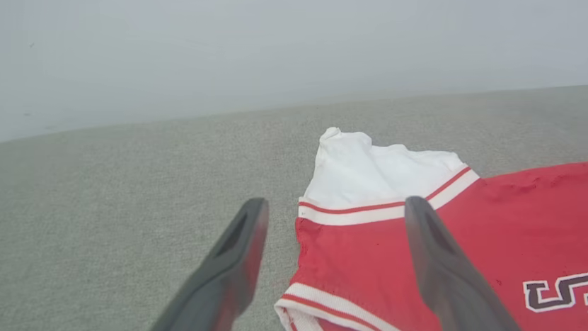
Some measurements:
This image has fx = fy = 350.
Measured in 3D, the distance from pixel <322, 298> to pixel <561, 175> is 26 cm.
Measured in 3D, the distance from pixel <226, 35> to pixel <189, 181> is 32 cm.
Measured in 3D, the distance from pixel <385, 277> to pixel <67, 251> is 24 cm.
Between pixel <67, 251> and pixel <189, 181>, the lens is nearest to pixel <67, 251>.
Comparing pixel <561, 175> and pixel <385, 277>, the more distant object is pixel <561, 175>.
The image puts pixel <226, 35> at a depth of 57 cm.
The camera sees pixel <339, 26> at a depth of 58 cm.
Looking through the camera, pixel <322, 298> is about 21 cm away.
